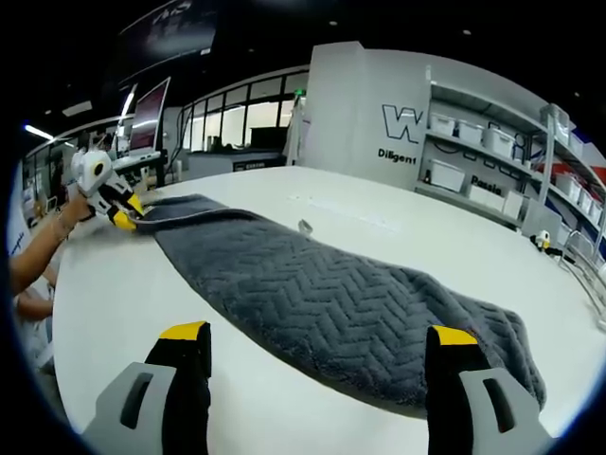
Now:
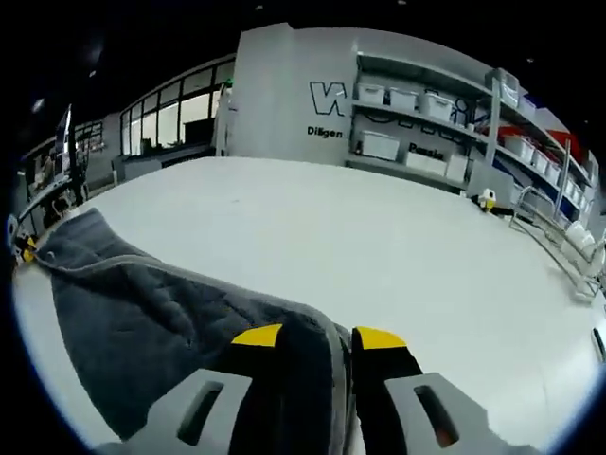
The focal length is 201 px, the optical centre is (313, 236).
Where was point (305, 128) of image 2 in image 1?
[376, 150]
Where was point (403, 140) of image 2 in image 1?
[468, 173]
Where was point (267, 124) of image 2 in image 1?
[339, 141]
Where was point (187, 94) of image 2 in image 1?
[255, 99]
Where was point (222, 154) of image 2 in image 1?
[294, 163]
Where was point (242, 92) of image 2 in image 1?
[316, 106]
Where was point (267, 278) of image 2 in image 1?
[456, 286]
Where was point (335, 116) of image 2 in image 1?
[406, 141]
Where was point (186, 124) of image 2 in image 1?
[252, 129]
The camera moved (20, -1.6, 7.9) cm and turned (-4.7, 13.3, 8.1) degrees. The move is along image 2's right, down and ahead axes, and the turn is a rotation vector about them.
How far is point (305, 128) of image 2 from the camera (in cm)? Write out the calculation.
Match in image 1: (376, 150)
Lens distortion: too large to triangulate
Depth by eye ≈ 230.0 cm
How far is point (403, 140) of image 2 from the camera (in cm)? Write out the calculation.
Match in image 1: (468, 173)
Lens distortion: too large to triangulate
Depth by eye ≈ 206.0 cm
